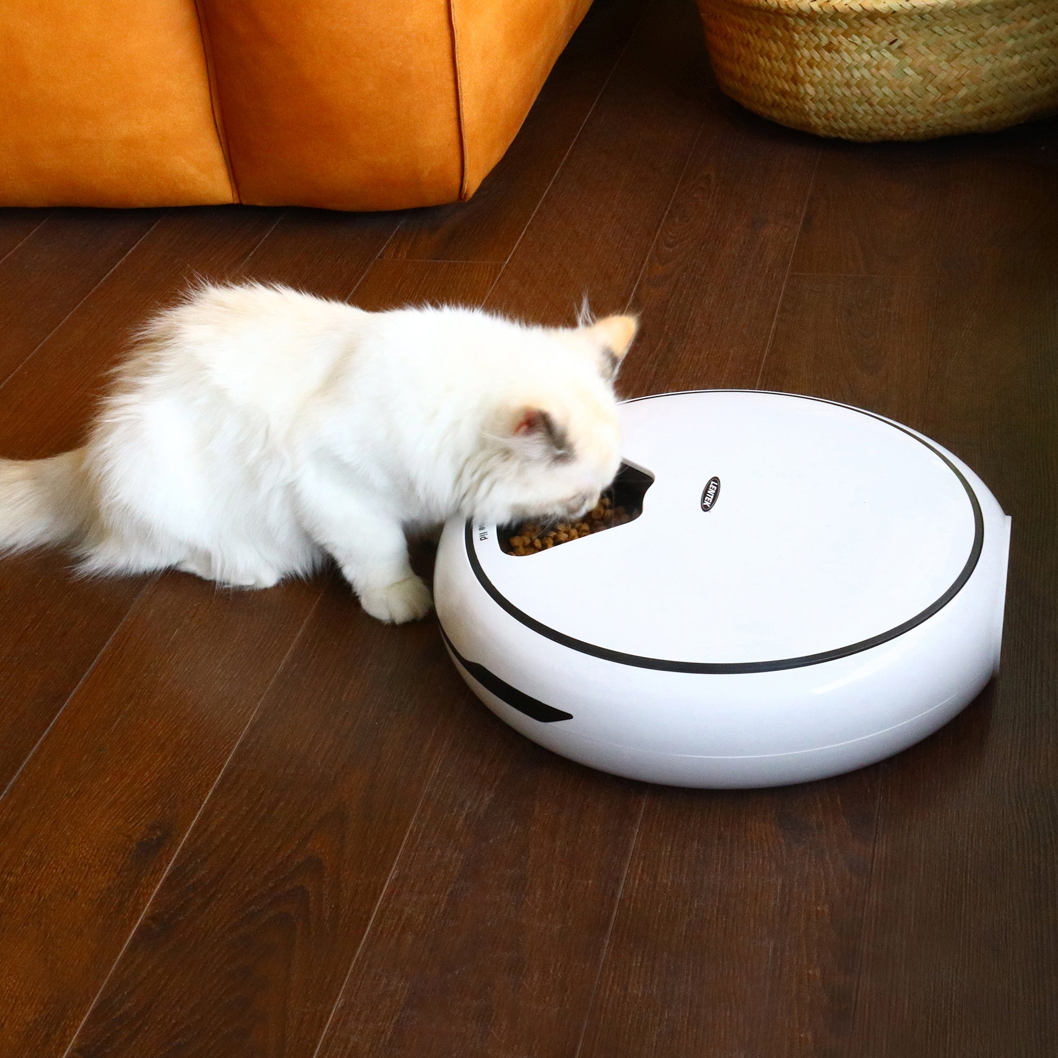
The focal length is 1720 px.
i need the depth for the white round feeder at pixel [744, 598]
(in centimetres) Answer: 91.8 cm
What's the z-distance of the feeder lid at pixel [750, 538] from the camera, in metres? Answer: 0.943 m
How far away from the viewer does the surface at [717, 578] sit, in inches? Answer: 36.6 in
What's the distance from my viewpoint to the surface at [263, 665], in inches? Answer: 41.5 in
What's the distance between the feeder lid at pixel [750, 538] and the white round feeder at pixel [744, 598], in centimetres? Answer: 4.1 cm
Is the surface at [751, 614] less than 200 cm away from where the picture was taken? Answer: yes
